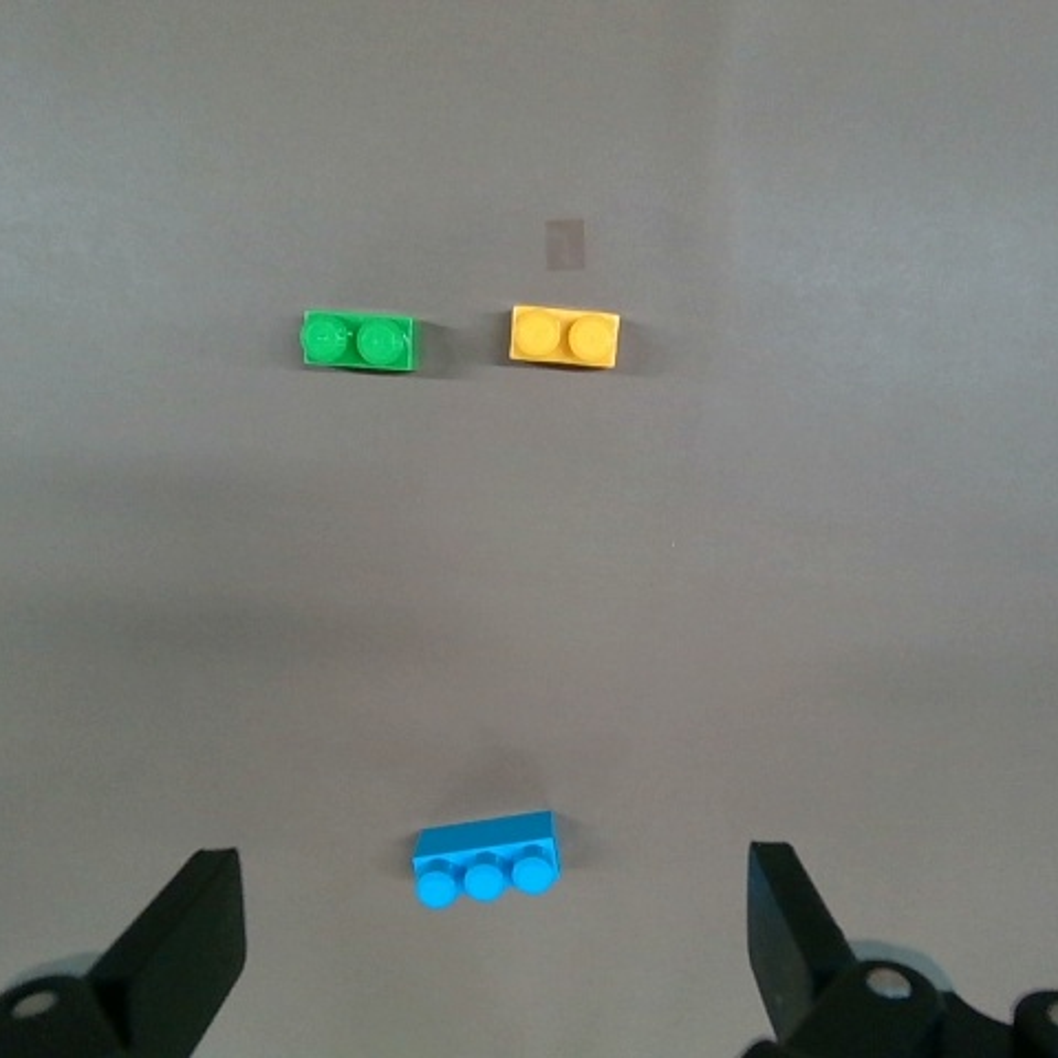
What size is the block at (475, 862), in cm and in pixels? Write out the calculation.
Actual span ≈ 9.4 cm
Endpoints: (416, 871), (555, 850)
Span in the image = √((555 − 416)² + (871 − 850)²) = 141 px
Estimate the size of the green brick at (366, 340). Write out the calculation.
Actual span ≈ 6.5 cm
Endpoints: (300, 335), (417, 345)
Span in the image = √((417 − 300)² + (345 − 335)²) = 117 px
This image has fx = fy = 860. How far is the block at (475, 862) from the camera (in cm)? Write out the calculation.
Depth = focal length × actual span ÷ span in the image = 860 × 9.4 ÷ 141 = 57.3 cm
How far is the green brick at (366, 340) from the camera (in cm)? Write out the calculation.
Depth = focal length × actual span ÷ span in the image = 860 × 6.5 ÷ 117 = 47.8 cm
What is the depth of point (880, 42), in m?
0.503
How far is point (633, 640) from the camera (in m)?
0.575
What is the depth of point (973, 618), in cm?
57.6
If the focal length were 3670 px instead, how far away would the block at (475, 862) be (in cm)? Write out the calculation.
Depth = focal length × actual span ÷ span in the image = 3670 × 9.4 ÷ 141 = 244.7 cm
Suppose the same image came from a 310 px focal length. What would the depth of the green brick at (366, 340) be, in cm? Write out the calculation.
Depth = focal length × actual span ÷ span in the image = 310 × 6.5 ÷ 117 = 17.2 cm
